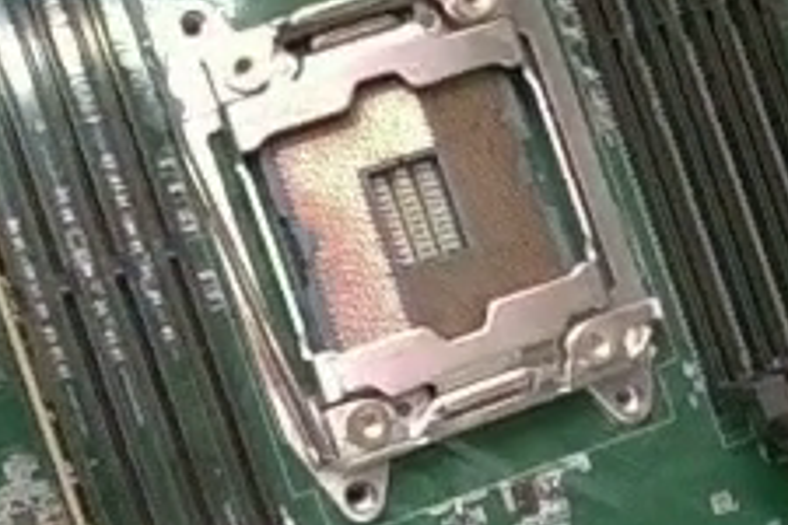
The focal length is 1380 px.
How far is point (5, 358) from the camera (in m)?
0.253
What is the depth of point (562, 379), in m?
0.261
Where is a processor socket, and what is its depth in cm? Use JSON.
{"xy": [418, 218], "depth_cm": 26.3}
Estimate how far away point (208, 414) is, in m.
0.254
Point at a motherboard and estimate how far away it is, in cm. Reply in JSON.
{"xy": [106, 334], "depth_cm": 25.5}
